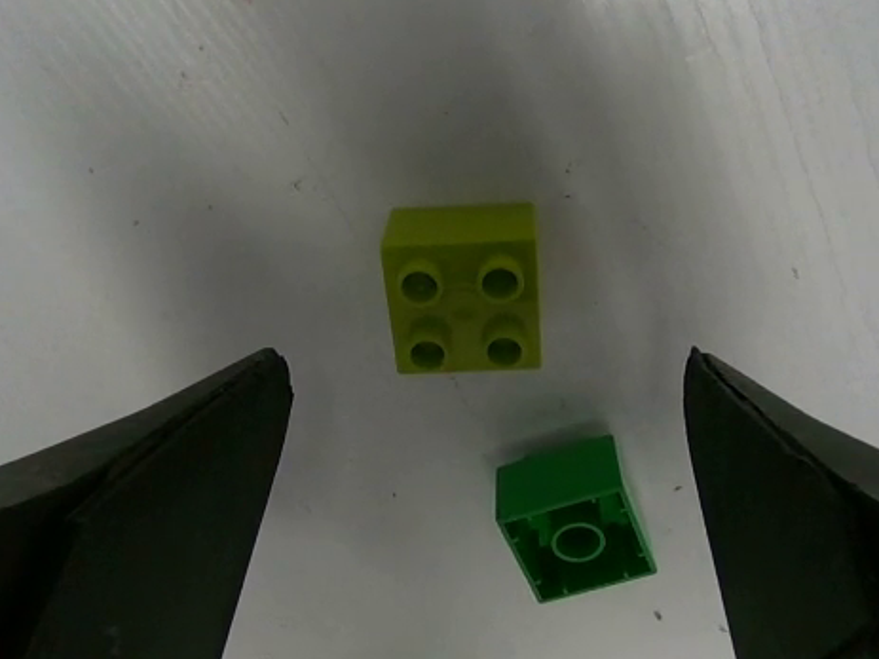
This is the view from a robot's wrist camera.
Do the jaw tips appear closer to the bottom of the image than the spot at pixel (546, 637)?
no
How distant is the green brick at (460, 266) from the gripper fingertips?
2.0 centimeters
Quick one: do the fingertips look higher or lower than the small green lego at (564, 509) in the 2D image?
higher
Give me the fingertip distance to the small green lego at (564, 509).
5.6 centimeters
